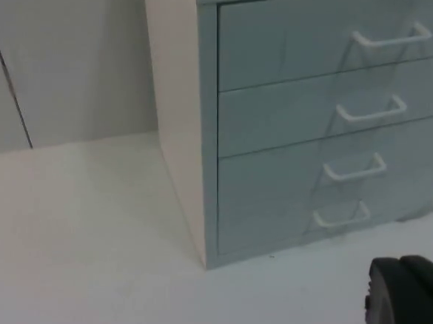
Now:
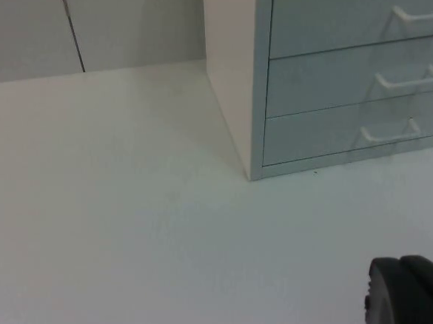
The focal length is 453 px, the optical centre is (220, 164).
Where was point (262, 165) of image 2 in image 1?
[218, 254]
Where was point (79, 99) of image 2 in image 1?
[25, 179]
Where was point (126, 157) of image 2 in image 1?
[74, 246]
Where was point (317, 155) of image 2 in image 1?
[272, 240]
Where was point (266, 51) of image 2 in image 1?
[215, 153]
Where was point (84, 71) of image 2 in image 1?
[31, 147]
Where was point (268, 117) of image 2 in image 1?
[221, 210]
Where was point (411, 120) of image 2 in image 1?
[361, 203]
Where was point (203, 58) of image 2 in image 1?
[157, 129]
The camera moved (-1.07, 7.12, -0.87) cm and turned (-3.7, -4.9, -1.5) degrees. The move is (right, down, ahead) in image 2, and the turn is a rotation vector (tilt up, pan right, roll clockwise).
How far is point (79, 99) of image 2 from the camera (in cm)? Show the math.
In image 1: (25, 179)
Lens distortion: small
Without the rotation = (25, 179) rotated by (3.7, 4.9, 1.5) degrees = (69, 145)
Disparity in y = 145 - 99 = 46 px
Pixels from centre = 145 - 164 = -19 px
Depth = (focal length × move down - pixels from centre × move ahead) / disparity = (453 × 7.12 - (-19) × (-0.87)) / 46 = (3225.36 - 16.53) / 46 = 3208.83 / 46 = 69.8 cm
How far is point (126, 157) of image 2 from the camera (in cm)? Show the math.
In image 1: (74, 246)
Lens distortion: small
Without the rotation = (74, 246) rotated by (3.7, 4.9, 1.5) degrees = (115, 211)
Disparity in y = 211 - 157 = 54 px
Pixels from centre = 211 - 164 = 47 px
Depth = (focal length × move down - pixels from centre × move ahead) / disparity = (453 × 7.12 - 47 × (-0.87)) / 54 = (3225.36 - (-40.89)) / 54 = 3266.25 / 54 = 60.5 cm
